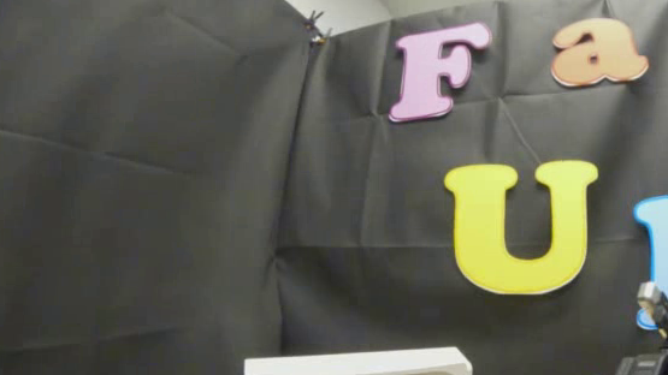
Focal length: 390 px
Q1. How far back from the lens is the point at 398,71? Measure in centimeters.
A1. 109.6 cm.

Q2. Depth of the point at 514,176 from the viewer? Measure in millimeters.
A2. 794 mm.

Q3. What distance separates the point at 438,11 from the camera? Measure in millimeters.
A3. 1115 mm.

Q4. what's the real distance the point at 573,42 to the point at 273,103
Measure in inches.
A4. 34.7 in.

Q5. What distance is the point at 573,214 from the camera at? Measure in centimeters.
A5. 68.5 cm.

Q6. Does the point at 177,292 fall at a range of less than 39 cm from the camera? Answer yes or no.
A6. No.

